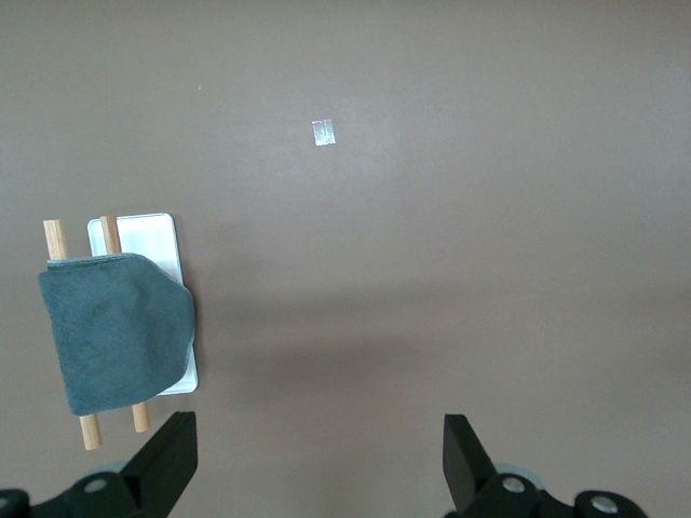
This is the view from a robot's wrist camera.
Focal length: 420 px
Q: Distance from the jaw tips to the grey cloth @ <121, 313> along the approach axis (centimetres)?
A: 27.1
Q: Exercise: find the lateral displacement from the fingertips to the grey cloth @ <121, 313>. I need it in centimetres. Positive means right.
A: -22.9
